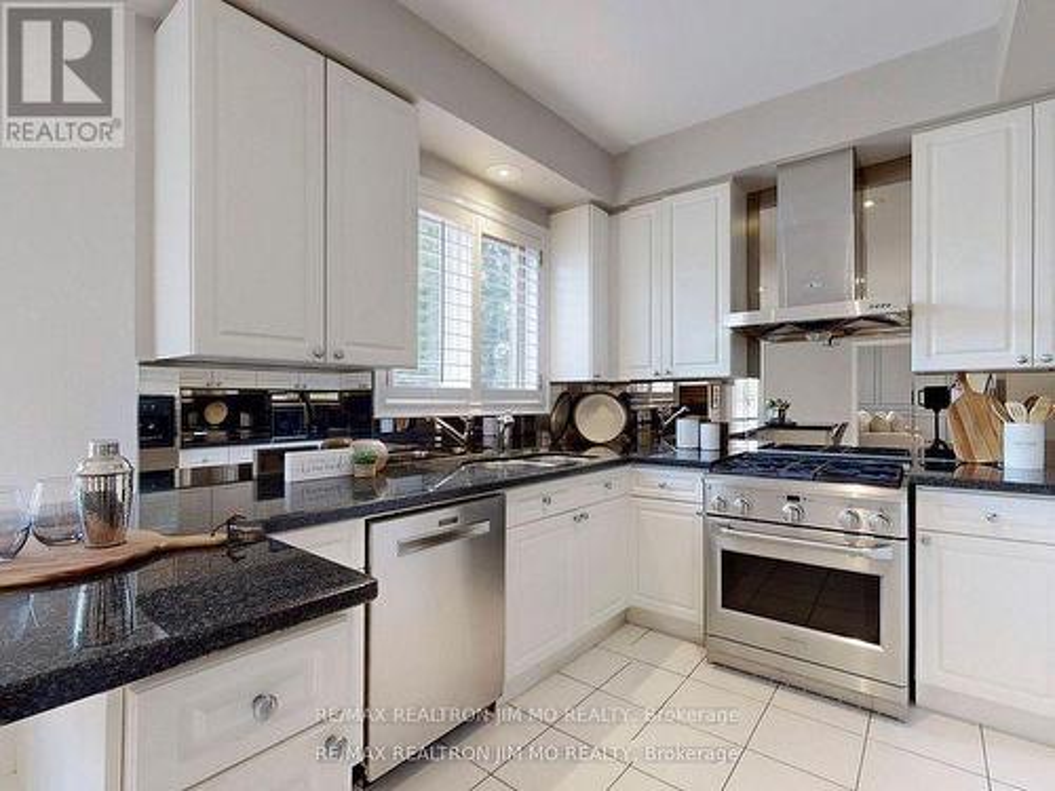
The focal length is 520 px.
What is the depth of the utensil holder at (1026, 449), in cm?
204.5
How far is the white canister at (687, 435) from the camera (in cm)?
296.1
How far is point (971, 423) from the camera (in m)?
2.28
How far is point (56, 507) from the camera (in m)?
1.10
